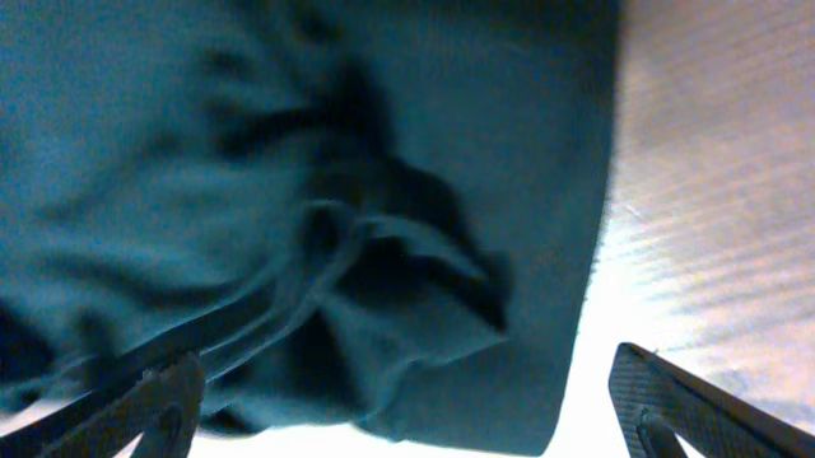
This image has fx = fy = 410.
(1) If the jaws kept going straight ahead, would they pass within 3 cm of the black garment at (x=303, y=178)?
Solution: no
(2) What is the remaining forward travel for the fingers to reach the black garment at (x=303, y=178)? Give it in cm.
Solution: 6.4
